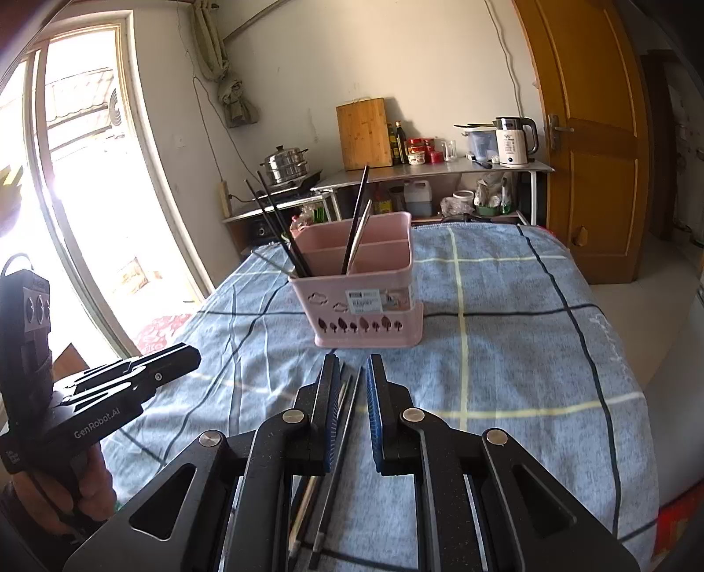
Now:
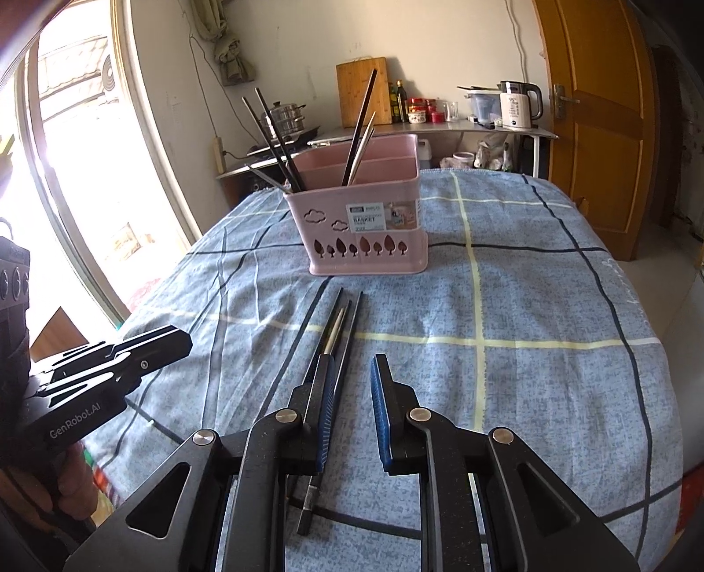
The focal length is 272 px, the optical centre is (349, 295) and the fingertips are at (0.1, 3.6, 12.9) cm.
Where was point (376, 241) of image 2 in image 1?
[374, 321]
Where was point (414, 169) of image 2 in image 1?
[407, 254]
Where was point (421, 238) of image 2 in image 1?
[415, 314]
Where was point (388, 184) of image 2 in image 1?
[383, 273]
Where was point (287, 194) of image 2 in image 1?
[292, 279]
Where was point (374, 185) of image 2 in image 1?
[370, 275]
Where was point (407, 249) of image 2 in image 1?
[402, 327]
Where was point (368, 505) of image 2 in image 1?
[364, 547]
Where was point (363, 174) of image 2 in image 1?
[362, 256]
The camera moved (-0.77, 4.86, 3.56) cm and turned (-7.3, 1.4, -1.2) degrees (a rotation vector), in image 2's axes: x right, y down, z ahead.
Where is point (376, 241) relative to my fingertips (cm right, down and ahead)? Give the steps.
In image 1: (374, 321)
Lens distortion: small
Corrected for the turn = (374, 321) rotated by (7.3, -1.4, 1.2) degrees = (367, 287)
Shift in y = 287 - 241 = 46 px
Pixels from centre = 287 - 295 = -8 px
Depth = (focal length * move down - pixels from centre * move ahead) / shift = (272 * 4.86 - (-8) * 3.56) / 46 = (1321.92 - (-28.48)) / 46 = 1350.4 / 46 = 29.4 cm
Right of the camera = (x - centre x) * depth / focal length = (376 - 349) * 29.4 / 272 = 2.9 cm
Down from the camera = (y - centre y) * depth / focal length = (241 - 295) * 29.4 / 272 = -5.8 cm
From the fingertips = (right, down, depth) - fingertips = (2.9, -5.8, 29.4) - (0.1, 3.6, 12.9) = (2.8, -9.4, 16.5) cm
Would closing now pinch that exact spot? no
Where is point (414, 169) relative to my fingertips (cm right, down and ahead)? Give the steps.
In image 1: (407, 254)
Lens distortion: too large to triangulate
Estimated depth ~ 26.3 cm
Right of the camera ~ 6.9 cm
Down from the camera ~ -13.5 cm
From the fingertips = (right, down, depth) - fingertips = (6.9, -13.5, 26.3) - (0.1, 3.6, 12.9) = (6.8, -17.1, 13.4) cm
Would closing now pinch that exact spot? no
